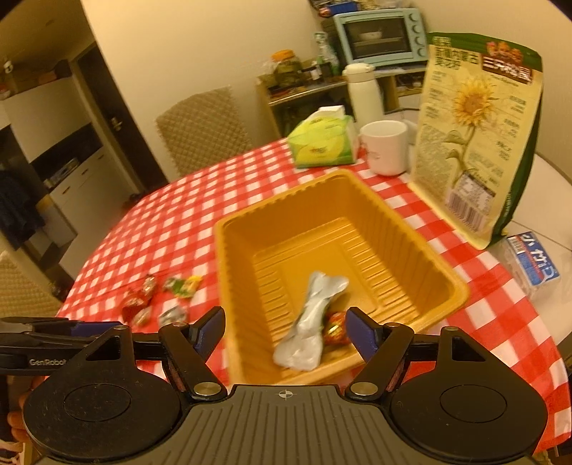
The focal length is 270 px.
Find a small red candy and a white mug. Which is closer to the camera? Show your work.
Small red candy: at (336, 333), depth ≈ 25.5 cm
White mug: at (384, 147), depth ≈ 40.7 cm
Compare the depths: 25.5 < 40.7
Answer: small red candy
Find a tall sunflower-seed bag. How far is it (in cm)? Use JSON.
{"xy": [476, 136], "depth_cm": 24.5}
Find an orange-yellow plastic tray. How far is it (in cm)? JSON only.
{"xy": [222, 229], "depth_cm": 37.5}
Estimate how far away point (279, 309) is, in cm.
32.3
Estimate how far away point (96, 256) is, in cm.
63.3
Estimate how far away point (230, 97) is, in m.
1.145
